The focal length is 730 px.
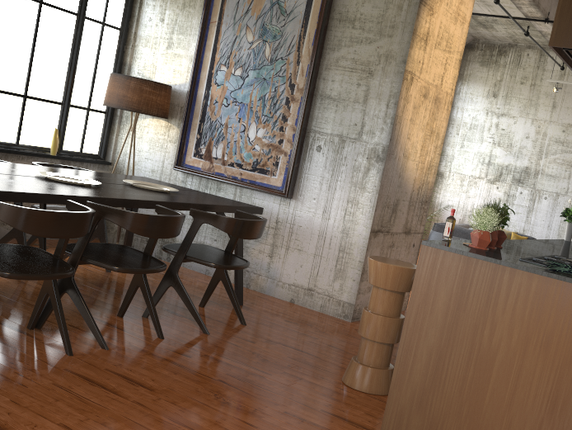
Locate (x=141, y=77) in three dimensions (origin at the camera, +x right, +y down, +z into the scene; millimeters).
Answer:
(-1788, -1696, 9183)

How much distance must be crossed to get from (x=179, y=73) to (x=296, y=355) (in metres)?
4.29

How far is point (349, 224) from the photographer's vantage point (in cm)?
760

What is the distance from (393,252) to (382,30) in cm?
240

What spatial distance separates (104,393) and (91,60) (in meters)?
5.49

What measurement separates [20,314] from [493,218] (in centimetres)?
357

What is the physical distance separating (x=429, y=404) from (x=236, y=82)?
4996mm

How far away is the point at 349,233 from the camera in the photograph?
7598mm

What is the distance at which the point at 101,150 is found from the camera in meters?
9.31

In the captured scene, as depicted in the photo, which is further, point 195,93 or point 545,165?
point 545,165

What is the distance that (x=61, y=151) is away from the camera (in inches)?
345

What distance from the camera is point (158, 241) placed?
29.4ft

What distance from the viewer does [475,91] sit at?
1829 centimetres

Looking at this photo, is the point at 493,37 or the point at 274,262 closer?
the point at 274,262

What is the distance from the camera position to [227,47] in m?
8.42

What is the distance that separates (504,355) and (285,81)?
4660 millimetres

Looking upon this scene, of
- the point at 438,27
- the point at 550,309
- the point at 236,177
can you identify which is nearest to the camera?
the point at 550,309

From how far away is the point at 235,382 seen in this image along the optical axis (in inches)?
198

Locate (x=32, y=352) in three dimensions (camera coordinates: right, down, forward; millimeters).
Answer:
(-1654, 895, 4864)

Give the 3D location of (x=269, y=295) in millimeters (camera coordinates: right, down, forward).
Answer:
(-175, 893, 8082)

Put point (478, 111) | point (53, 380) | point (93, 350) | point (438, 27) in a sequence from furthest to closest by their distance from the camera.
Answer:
point (478, 111) → point (438, 27) → point (93, 350) → point (53, 380)

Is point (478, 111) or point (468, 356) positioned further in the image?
point (478, 111)

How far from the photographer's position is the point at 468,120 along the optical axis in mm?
18365
